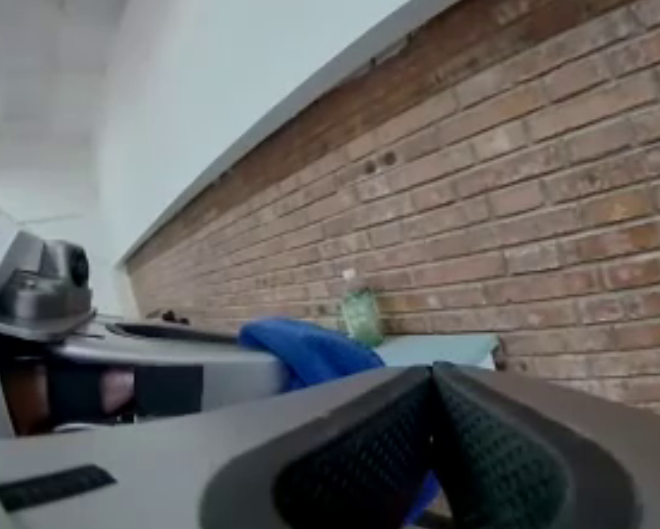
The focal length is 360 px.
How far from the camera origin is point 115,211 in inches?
130.48

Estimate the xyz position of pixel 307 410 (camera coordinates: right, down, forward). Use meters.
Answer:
(-0.006, 0.035, 0.090)

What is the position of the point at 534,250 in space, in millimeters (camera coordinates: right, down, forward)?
(390, -15, 626)

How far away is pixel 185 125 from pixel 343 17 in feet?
3.365

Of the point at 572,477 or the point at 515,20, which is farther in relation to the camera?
the point at 515,20

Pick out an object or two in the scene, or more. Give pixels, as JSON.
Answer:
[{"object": "blue cloth", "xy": [300, 348]}]

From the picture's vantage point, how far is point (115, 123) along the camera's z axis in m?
2.714

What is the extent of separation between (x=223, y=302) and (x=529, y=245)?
163.6 centimetres

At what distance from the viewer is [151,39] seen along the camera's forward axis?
170.1 cm

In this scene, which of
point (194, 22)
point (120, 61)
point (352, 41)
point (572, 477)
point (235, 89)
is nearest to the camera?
point (572, 477)

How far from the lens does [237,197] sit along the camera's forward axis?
152.6 centimetres

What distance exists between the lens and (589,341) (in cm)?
58.9

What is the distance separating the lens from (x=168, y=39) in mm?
1489

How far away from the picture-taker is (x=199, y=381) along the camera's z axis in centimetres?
14.6

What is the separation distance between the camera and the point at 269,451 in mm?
73

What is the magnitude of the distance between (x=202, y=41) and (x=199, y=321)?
1.694 m

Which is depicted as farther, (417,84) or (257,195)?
(257,195)

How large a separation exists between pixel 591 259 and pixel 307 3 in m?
0.843
